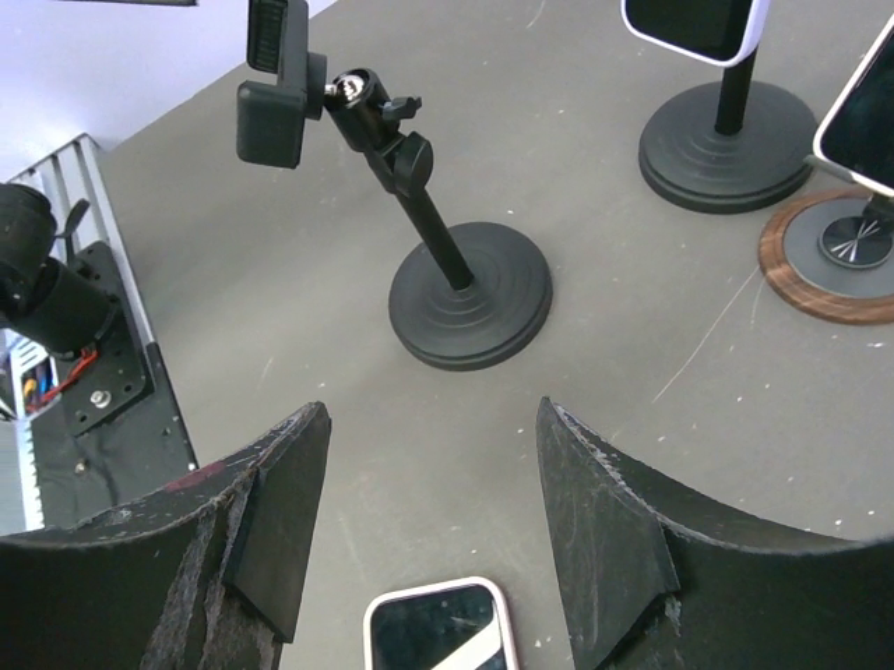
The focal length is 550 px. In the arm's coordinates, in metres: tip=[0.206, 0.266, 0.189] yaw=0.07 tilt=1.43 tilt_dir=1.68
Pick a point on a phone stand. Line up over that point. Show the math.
Phone stand: at (827, 244)
Spot straight below the gripper: (523, 542)
Error right in the picture ≈ 0.191 m
Error up in the picture ≈ 0.151 m
Picture right, in the arm's axes = (cos(yaw), sin(yaw)) = (cos(0.07), sin(0.07)) = (0.998, 0.070)
Picture up, in the arm's axes = (-sin(yaw), cos(yaw)) = (-0.070, 0.998)
Move = error right * picture right + error up * picture up = 0.191 * (0.998, 0.070) + 0.151 * (-0.070, 0.998) = (0.180, 0.164) m
Target = tip + move = (0.206, 0.266) + (0.180, 0.164) = (0.386, 0.430) m
Distance to move = sqrt(0.180^2 + 0.164^2) = 0.244 m
Lined up before moving (within 0.02 m)? 0.244 >= 0.02, so no
